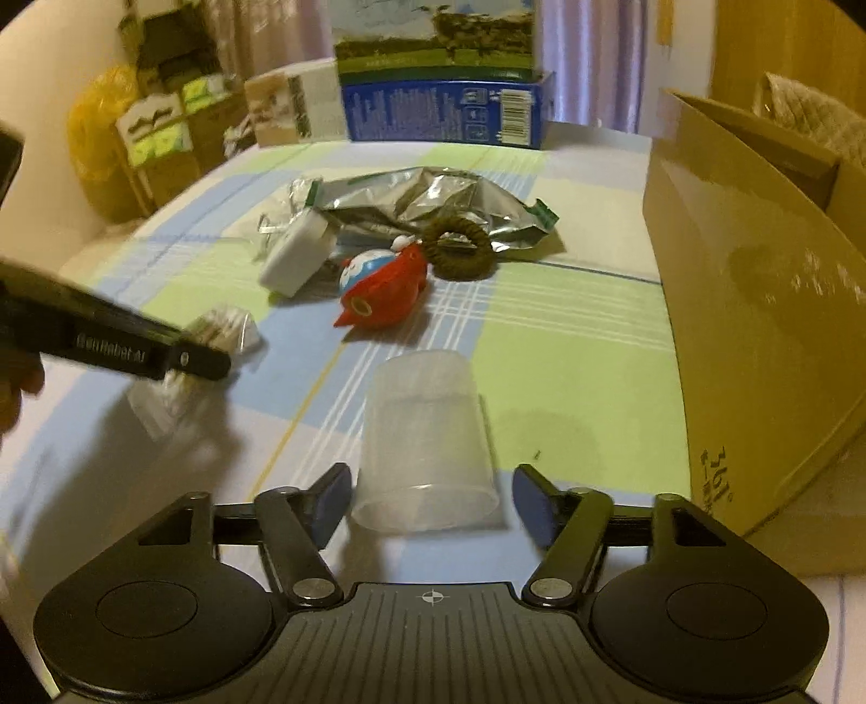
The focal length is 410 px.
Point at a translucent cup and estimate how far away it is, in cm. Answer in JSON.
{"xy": [425, 439], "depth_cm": 13.1}
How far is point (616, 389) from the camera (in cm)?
20.0
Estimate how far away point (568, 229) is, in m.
0.31
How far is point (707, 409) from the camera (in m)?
0.15
